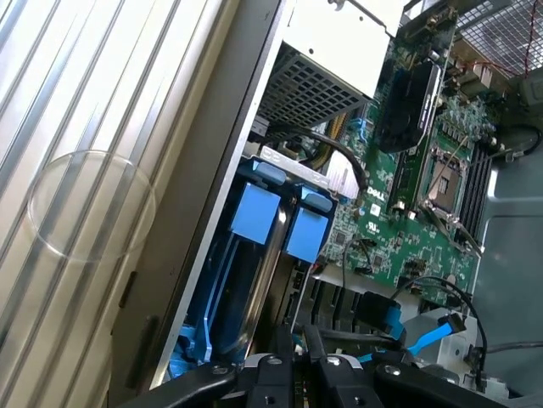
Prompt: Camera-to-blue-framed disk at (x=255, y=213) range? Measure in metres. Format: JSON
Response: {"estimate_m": 0.167}

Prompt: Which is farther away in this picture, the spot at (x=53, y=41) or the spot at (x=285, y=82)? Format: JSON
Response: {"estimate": "spot at (x=53, y=41)"}

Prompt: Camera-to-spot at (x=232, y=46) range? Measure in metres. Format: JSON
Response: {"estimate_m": 0.259}

